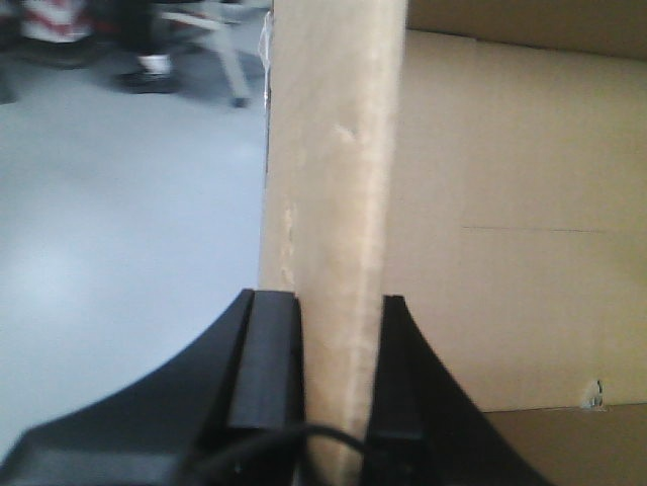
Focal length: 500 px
Give me the range from the camera to pixel (x=484, y=153). Tell me briefly.
It's roughly 0.347 m from the lens.

Give me the range from the camera to pixel (x=376, y=44). Tell me briefly.
It's roughly 0.082 m from the lens.

Give me the range from the camera to pixel (x=330, y=41). Tell me briefly.
It's roughly 0.106 m from the lens.

Give me the range from the camera to pixel (x=290, y=116). Tell me briefly.
It's roughly 0.154 m from the lens.

Give me the range from the camera to pixel (x=103, y=454). Tell me briefly.
It's roughly 0.055 m from the lens.

Give me the range from the camera to pixel (x=43, y=386). Tell me briefly.
It's roughly 1.204 m from the lens.

